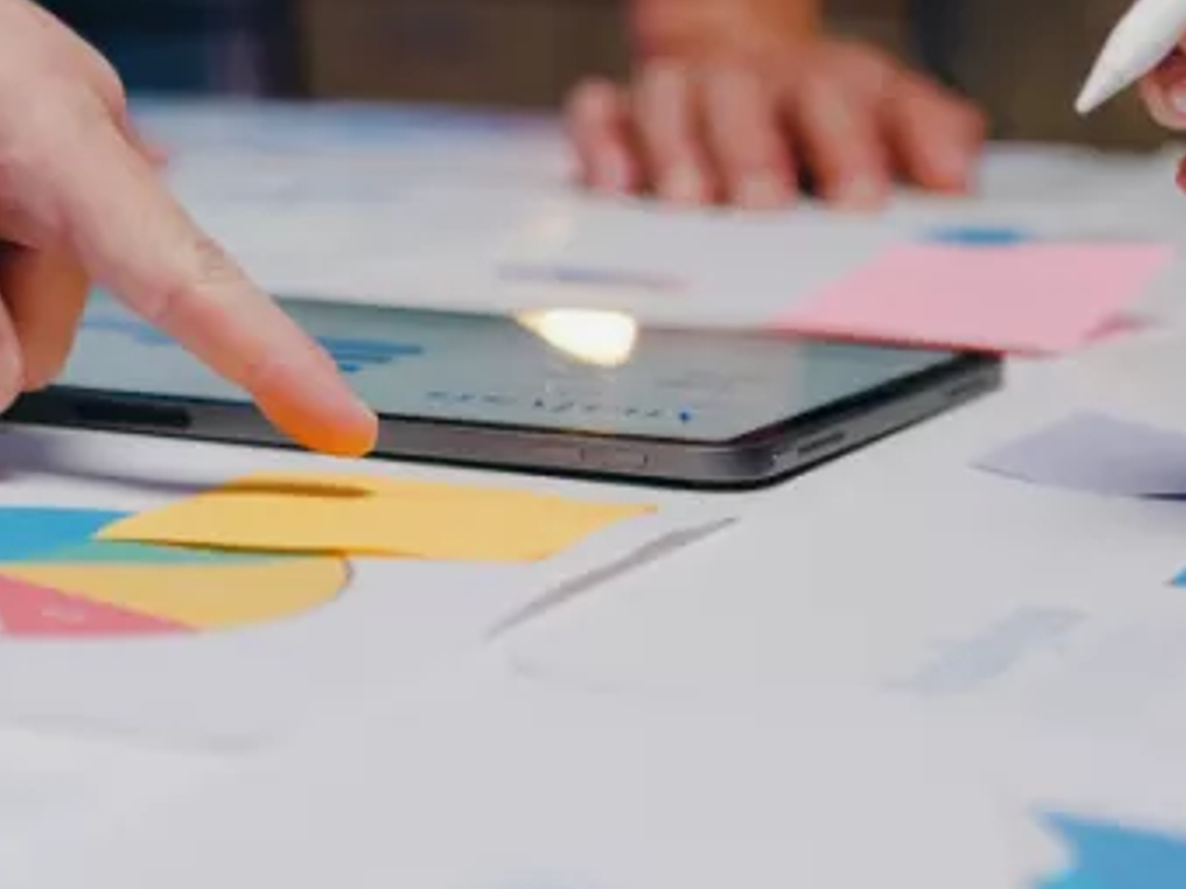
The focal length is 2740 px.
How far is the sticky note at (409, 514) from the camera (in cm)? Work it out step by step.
Edges: (106, 531), (648, 507)
Actual span ≈ 11.1 cm
Span in pixels = sqrt((648 - 106)^2 + (531 - 507)^2) = 543 px
Depth = focal length * actual span / span in pixels = 2740 * 11.1 / 543 = 56.0 cm
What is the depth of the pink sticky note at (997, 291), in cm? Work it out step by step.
Edges: (803, 301), (1136, 301)
Actual span ≈ 10.4 cm
Span in pixels = 1136 - 803 = 333 px
Depth = focal length * actual span / span in pixels = 2740 * 10.4 / 333 = 85.6 cm
